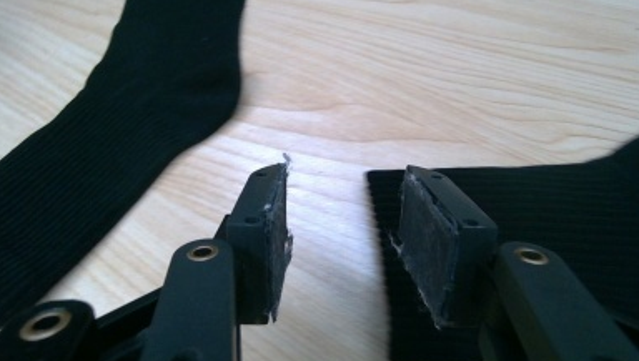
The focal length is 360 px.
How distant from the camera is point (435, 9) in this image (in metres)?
0.217

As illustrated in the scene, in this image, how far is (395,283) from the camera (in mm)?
126

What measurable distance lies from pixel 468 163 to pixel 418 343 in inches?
3.08

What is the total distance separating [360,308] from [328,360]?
20 mm

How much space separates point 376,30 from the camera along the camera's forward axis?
0.687 ft

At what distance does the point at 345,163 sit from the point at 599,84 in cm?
13.2

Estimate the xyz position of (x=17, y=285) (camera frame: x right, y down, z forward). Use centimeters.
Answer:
(-11.5, 4.0, 13.5)

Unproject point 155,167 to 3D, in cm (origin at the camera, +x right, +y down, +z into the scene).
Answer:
(-7.4, -0.6, 16.3)

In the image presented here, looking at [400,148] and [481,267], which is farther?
[400,148]

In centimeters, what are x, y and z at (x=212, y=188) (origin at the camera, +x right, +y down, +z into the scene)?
(-4.6, 0.4, 15.5)

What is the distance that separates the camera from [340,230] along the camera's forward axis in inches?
5.54

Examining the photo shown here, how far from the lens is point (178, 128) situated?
0.174m

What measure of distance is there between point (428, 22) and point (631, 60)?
0.103 m

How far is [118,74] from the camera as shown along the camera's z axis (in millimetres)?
201

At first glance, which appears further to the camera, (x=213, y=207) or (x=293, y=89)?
(x=293, y=89)

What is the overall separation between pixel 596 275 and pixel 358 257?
0.258ft

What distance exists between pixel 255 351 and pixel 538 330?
0.298ft

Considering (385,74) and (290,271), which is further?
(385,74)

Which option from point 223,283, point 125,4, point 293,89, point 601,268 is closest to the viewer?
point 223,283

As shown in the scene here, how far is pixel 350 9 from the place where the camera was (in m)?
0.223

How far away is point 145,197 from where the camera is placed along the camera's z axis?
0.155m

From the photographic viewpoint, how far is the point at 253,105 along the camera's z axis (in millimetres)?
181

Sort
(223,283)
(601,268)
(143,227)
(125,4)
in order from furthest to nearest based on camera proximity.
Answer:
(125,4) > (143,227) > (601,268) > (223,283)
